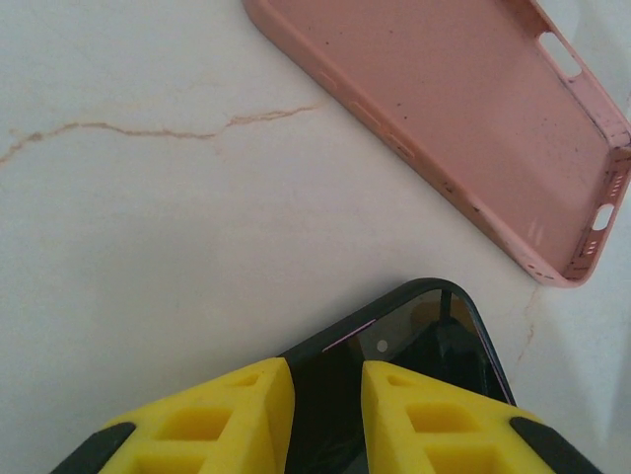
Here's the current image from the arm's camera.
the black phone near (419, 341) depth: 10.8 centimetres
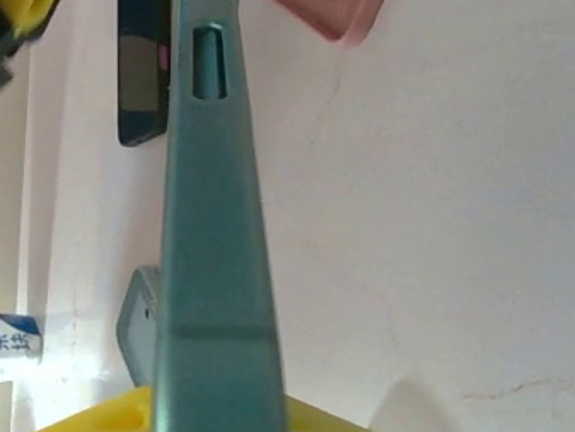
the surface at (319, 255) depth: 33.1 centimetres
